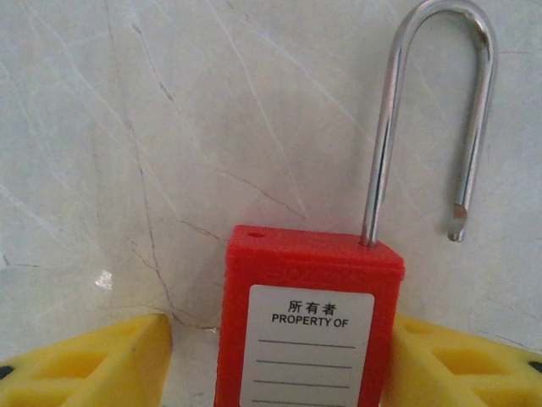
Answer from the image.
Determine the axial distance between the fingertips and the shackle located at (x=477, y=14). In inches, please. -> I'd say 1.0 in.
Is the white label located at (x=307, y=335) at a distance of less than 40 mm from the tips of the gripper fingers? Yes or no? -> Yes
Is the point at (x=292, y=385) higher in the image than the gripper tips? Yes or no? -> No.
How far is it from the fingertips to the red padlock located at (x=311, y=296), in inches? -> About 1.1 in from the red padlock located at (x=311, y=296).
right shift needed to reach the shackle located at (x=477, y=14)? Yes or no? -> Yes
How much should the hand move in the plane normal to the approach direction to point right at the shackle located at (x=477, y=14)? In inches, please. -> To center the shackle located at (x=477, y=14) on the tool axis, the gripper moves 2.0 in right and 3.1 in up.
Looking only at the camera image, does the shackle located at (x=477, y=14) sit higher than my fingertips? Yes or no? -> Yes.
